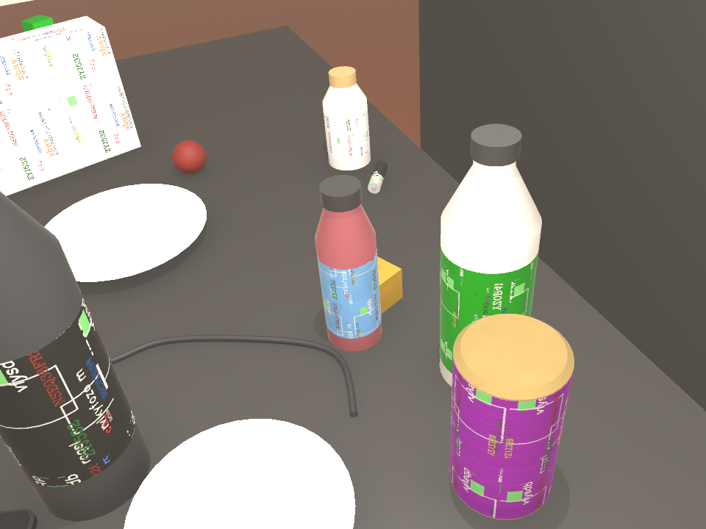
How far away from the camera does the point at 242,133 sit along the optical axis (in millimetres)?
875

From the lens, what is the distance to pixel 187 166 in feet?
2.545

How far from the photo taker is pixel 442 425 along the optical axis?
18.82 inches

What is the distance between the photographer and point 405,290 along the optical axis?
0.599 metres

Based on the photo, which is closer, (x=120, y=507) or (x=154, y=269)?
(x=120, y=507)

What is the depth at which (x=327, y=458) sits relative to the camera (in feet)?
1.418

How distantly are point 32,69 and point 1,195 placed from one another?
0.480 metres

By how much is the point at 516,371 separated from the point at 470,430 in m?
0.049

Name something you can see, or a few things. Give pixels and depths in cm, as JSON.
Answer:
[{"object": "bottle", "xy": [348, 266], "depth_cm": 48.8}]

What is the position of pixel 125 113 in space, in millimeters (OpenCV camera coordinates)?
(-287, -190, 832)

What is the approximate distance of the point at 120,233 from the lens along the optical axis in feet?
2.300

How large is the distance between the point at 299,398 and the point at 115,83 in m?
0.507

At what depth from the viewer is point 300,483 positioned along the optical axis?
1.443 ft

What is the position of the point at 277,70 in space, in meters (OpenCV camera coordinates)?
(-0.119, -0.305, 1.039)

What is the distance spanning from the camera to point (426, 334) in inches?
21.76

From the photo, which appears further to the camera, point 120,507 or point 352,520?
point 120,507

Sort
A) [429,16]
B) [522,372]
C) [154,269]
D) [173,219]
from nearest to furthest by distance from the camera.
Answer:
[522,372] < [154,269] < [173,219] < [429,16]

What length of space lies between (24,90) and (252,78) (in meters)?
0.360
